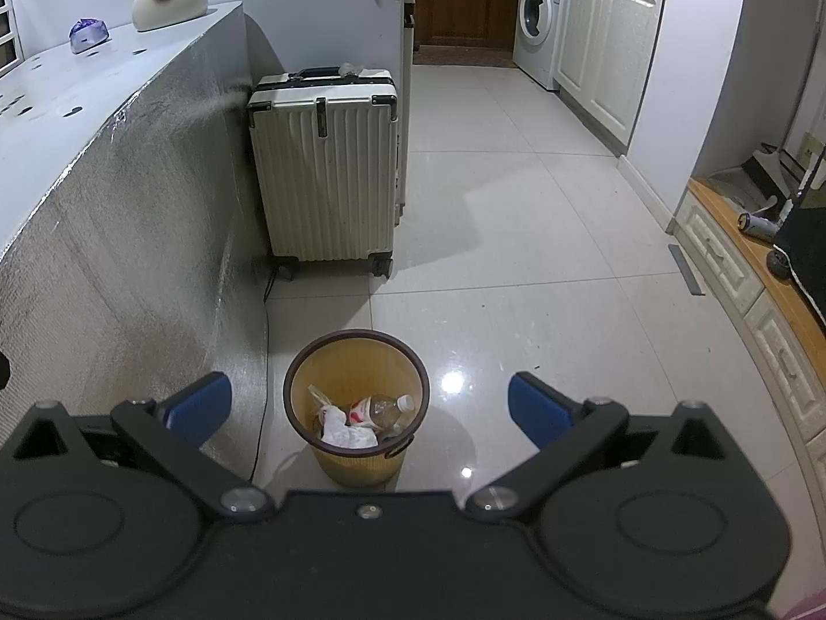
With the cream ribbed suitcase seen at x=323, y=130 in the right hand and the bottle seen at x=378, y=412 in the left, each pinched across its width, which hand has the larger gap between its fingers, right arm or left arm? right arm
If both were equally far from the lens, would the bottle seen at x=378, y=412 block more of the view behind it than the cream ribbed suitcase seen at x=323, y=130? no
